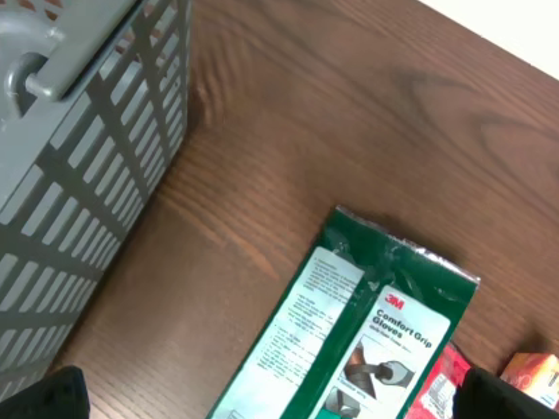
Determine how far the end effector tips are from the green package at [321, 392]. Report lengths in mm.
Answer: roughly 278 mm
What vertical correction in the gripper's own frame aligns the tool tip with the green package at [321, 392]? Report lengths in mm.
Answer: down by 196 mm
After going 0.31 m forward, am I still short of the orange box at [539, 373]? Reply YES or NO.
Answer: NO
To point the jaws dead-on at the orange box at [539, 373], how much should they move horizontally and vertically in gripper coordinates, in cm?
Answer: right by 22.3 cm, down by 18.5 cm
